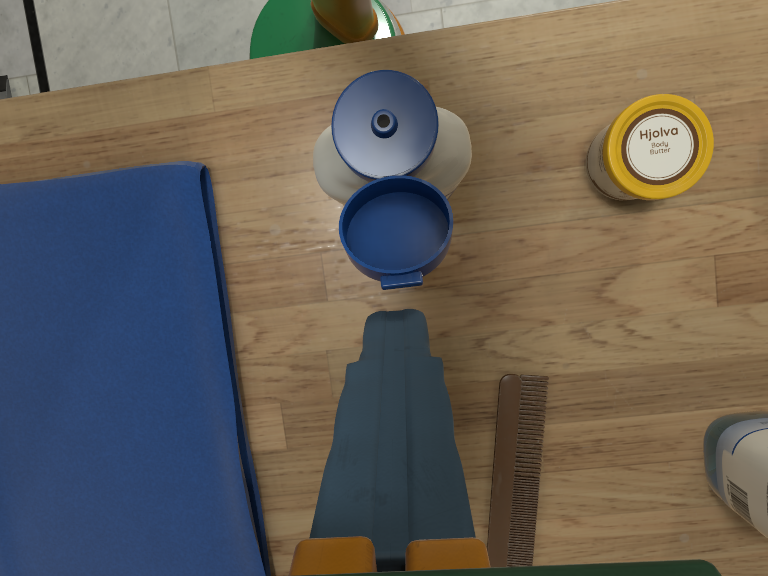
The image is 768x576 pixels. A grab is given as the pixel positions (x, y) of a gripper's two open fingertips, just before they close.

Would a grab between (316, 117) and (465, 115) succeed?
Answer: Yes

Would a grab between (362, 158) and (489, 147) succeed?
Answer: No

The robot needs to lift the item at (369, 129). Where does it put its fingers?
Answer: [[320, 192], [468, 176]]

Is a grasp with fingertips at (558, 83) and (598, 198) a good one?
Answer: No

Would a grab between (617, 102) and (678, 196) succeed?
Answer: Yes

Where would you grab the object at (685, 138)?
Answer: [[616, 98], [656, 212]]

